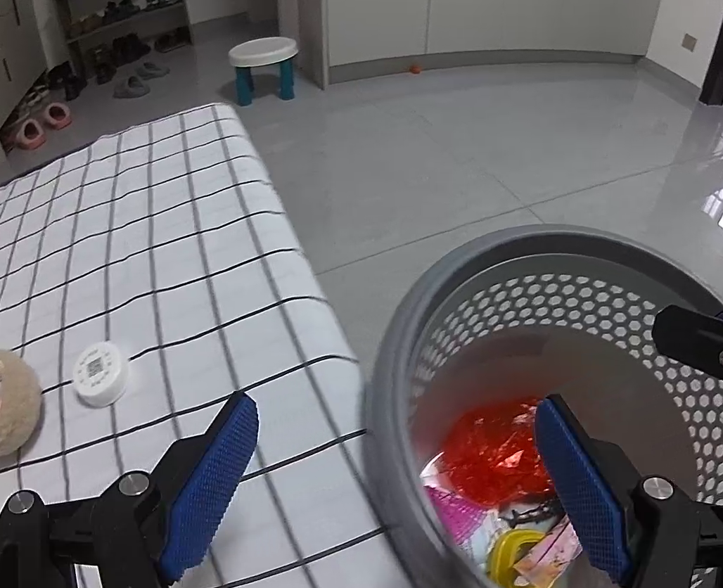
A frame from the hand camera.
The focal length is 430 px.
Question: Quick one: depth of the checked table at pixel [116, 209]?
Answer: approximately 33 centimeters

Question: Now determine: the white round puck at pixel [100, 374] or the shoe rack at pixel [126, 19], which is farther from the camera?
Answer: the shoe rack

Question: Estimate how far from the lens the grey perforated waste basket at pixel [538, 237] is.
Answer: approximately 26 centimeters

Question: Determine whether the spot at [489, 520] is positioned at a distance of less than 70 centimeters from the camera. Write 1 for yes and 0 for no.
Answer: 1

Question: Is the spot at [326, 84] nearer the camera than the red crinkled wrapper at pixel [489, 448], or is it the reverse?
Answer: the red crinkled wrapper at pixel [489, 448]

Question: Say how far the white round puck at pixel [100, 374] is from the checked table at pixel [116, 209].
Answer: approximately 18 centimeters

